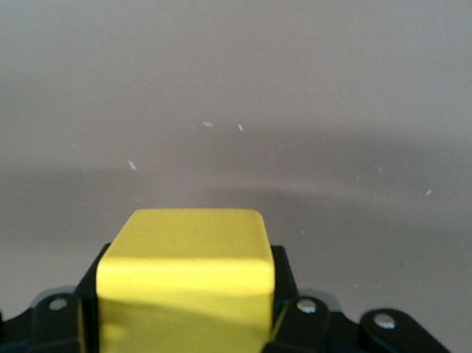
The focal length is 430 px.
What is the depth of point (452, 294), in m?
0.290
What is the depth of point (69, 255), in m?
0.278
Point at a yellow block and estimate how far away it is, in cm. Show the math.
Pixel: (186, 274)
Edges: (98, 292), (273, 292)
Span in the image = 273 - 98 = 175 px
Actual span ≈ 4.9 cm
Depth = focal length * actual span / span in the image = 430 * 4.9 / 175 = 12.0 cm
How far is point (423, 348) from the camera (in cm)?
9.6
